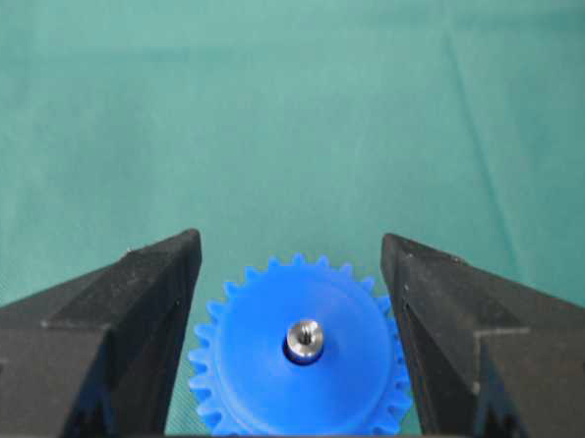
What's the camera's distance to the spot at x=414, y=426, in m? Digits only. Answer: 0.239
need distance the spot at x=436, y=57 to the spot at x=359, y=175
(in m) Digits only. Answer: 0.082
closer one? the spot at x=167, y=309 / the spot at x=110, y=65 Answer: spot at x=167, y=309
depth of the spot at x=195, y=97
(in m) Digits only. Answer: 0.312
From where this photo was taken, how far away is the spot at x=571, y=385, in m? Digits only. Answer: 0.081
